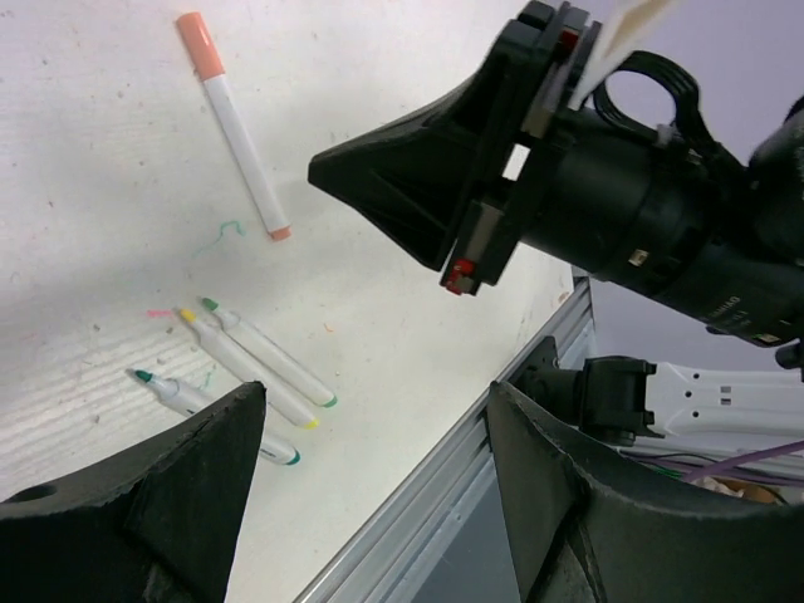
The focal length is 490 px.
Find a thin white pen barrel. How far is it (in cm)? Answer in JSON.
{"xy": [264, 195], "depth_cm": 28.5}
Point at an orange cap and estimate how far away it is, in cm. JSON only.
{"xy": [191, 24], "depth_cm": 24.6}
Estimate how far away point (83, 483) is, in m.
0.078
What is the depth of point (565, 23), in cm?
16.4
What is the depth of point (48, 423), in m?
0.198
